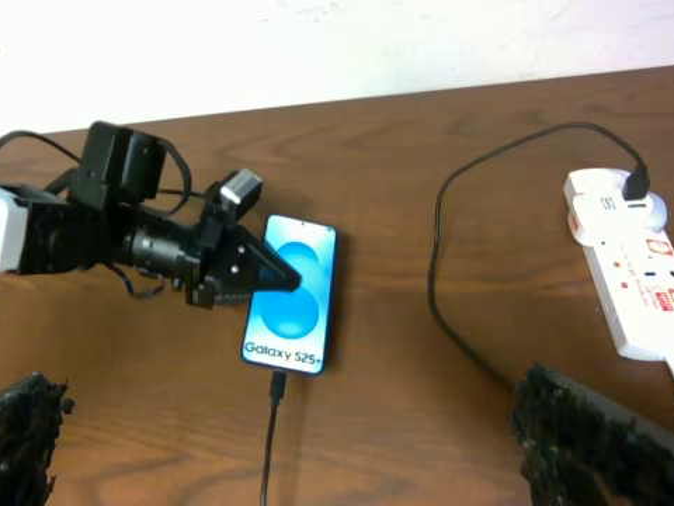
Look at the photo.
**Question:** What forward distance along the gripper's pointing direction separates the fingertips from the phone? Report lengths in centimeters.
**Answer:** 27.7 cm

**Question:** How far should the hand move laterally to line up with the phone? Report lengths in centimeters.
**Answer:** Right: 0.9 cm

